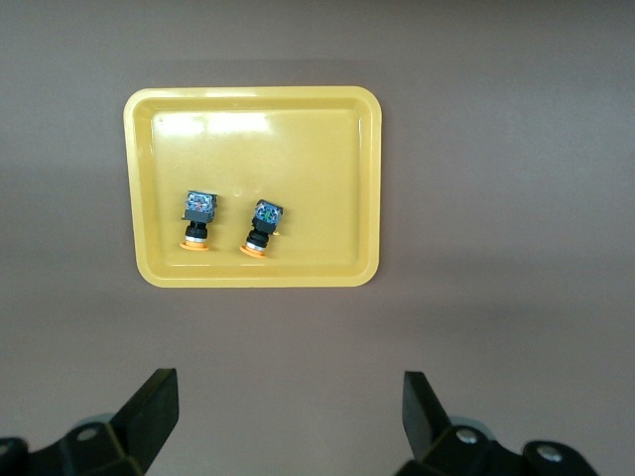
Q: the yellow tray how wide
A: 0.338 m
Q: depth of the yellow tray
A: 0.528 m
